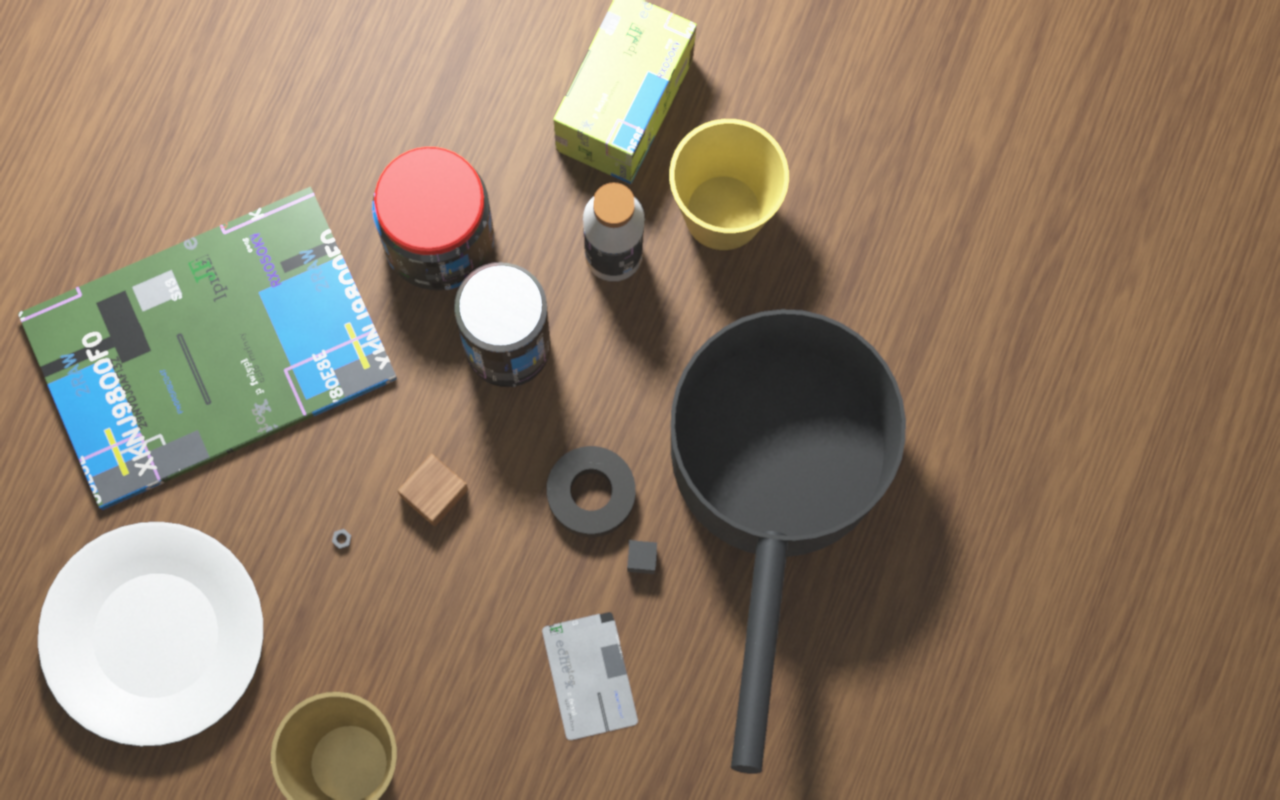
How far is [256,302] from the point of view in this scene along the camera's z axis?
1.760 m

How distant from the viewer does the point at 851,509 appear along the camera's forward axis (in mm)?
1738

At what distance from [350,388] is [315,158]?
0.190 metres

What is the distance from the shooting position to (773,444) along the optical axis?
1.748m

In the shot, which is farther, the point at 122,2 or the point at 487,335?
the point at 122,2

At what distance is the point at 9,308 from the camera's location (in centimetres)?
176.8

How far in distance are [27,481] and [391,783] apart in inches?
14.13

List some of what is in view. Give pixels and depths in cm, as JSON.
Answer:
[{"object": "can", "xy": [504, 324], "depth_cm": 164.4}, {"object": "plate", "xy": [150, 633], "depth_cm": 171.1}]

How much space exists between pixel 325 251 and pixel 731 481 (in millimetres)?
358

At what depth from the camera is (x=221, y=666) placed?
170.1 centimetres

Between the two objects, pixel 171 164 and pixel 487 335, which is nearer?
pixel 487 335

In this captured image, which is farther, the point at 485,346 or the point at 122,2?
the point at 122,2

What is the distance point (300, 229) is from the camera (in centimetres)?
177.3

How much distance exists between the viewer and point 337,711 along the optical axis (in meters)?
1.651

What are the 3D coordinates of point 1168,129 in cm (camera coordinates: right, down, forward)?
(41.6, -21.3, 181.2)

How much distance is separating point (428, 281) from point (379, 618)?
25.6cm

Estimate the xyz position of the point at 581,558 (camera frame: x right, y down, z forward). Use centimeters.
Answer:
(-4.4, 11.9, 173.1)

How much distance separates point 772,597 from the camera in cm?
162.4
